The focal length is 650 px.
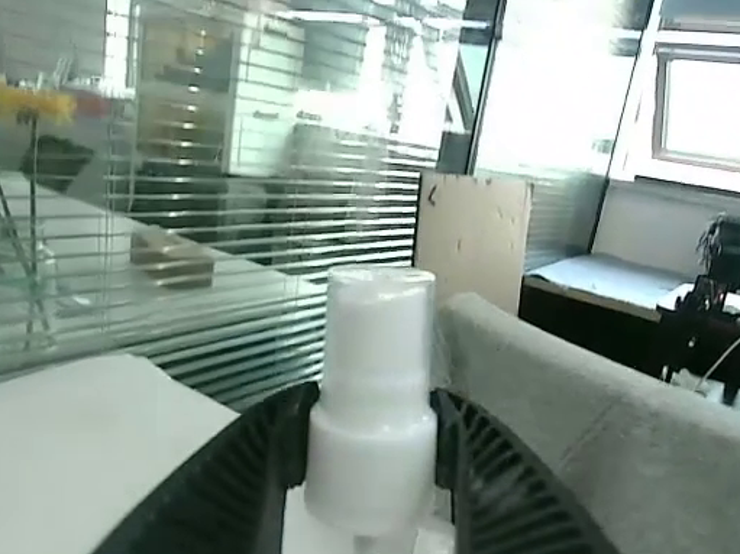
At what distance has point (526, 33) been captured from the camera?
156.0cm

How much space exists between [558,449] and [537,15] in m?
1.33

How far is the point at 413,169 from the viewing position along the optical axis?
129.1 cm

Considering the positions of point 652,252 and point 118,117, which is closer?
point 118,117

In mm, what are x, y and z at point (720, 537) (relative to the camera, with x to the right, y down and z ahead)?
(238, 177, 432)

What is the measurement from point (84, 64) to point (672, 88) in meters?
1.89

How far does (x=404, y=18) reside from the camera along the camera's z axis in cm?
117.5

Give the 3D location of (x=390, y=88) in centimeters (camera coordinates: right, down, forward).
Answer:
(3.7, -33.7, 118.4)

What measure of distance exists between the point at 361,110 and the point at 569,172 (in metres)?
1.01

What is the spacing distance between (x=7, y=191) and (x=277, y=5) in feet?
1.49

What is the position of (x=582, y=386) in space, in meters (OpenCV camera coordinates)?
(0.162, 0.084, 0.491)

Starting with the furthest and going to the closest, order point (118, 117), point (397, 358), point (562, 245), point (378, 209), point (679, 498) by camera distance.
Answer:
1. point (562, 245)
2. point (378, 209)
3. point (118, 117)
4. point (679, 498)
5. point (397, 358)

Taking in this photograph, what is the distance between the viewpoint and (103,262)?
822mm

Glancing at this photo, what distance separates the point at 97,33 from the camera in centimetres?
75.3

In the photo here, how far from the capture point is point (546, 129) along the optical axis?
1761mm

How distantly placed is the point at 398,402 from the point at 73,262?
0.76 meters

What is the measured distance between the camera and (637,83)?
7.079 ft

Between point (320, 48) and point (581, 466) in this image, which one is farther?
point (320, 48)

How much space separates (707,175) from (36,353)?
1.97m

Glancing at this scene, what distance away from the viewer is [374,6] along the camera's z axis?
3.634ft

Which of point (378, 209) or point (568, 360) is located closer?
point (568, 360)

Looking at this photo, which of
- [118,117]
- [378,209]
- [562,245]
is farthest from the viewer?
[562,245]

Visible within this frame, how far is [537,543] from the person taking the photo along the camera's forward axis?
0.283 feet
